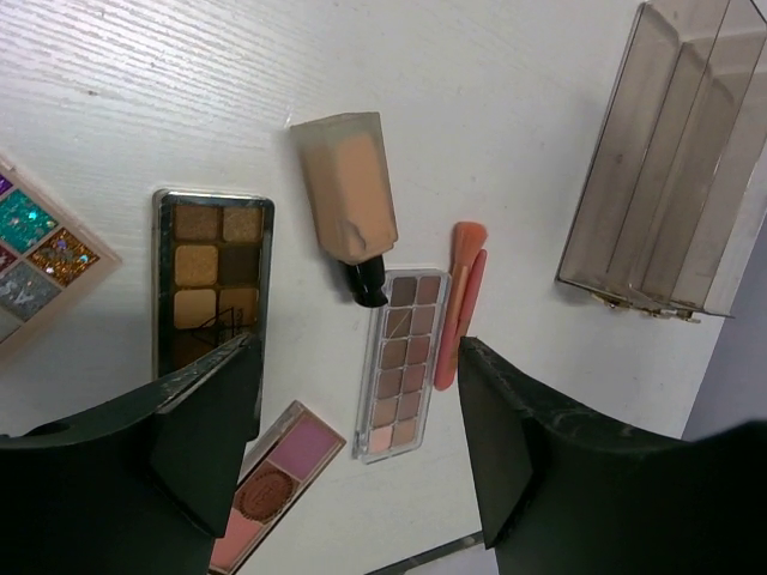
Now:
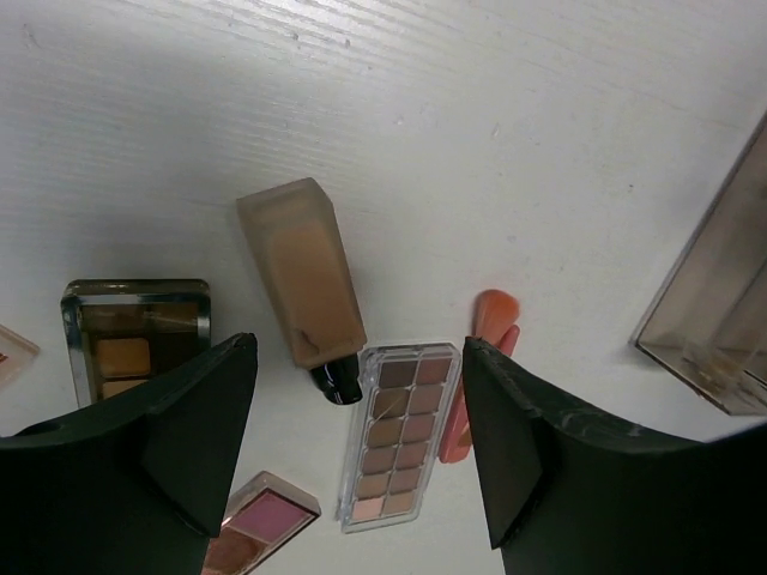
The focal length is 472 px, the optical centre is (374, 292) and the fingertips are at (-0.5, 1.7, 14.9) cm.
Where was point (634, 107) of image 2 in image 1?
[538, 84]
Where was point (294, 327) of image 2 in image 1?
[349, 222]
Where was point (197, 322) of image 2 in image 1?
[260, 231]
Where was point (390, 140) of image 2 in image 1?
[393, 92]
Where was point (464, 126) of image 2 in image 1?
[439, 85]
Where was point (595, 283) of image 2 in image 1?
[528, 221]
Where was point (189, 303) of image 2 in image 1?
[258, 210]
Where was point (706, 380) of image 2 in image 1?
[610, 296]
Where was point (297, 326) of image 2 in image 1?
[352, 221]
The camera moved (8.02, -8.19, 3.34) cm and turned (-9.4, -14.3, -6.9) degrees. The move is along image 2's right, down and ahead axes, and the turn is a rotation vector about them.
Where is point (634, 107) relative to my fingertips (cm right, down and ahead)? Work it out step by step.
Same point in image 1: (538, 84)
Lens distortion: small
Without the rotation = (538, 84) rotated by (9.4, 14.3, 6.9) degrees = (749, -22)
Shift in y = -22 - 107 = -129 px
Pixels from centre = -22 - 292 = -314 px
Depth = (focal length · move down - pixels from centre · move ahead) / shift = (472 · (-8.19) - (-314) · 3.34) / (-129) = (-3865.68 - (-1048.76)) / (-129) = -2816.92 / (-129) = 21.8 cm
Right of the camera ≈ 12.1 cm
Down from the camera ≈ -8.7 cm
From the fingertips = (right, down, depth) - fingertips = (12.1, -8.7, 21.8) - (-0.5, 1.7, 14.9) = (12.6, -10.4, 6.9) cm
Would closing now pinch that exact spot? no
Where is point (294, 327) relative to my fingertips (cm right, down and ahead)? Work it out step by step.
Same point in image 1: (349, 222)
Lens distortion: small
Without the rotation = (349, 222) rotated by (9.4, 14.3, 6.9) degrees = (484, 142)
Shift in x = 484 - 294 = 190 px
Pixels from centre = 484 - 374 = 110 px
Depth = (focal length · move right - pixels from centre · move ahead) / shift = (472 · 8.02 - 110 · 3.34) / 190 = (3785.44 - 367.4) / 190 = 3418.04 / 190 = 18.0 cm
Right of the camera = (x - centre x) · depth / focal length = (294 - 374) · 18.0 / 472 = -3.1 cm
Down from the camera = (y - centre y) · depth / focal length = (327 - 292) · 18.0 / 472 = 1.3 cm
From the fingertips = (right, down, depth) - fingertips = (-3.1, 1.3, 18.0) - (-0.5, 1.7, 14.9) = (-2.6, -0.4, 3.1) cm
Would closing now pinch that exact spot? no
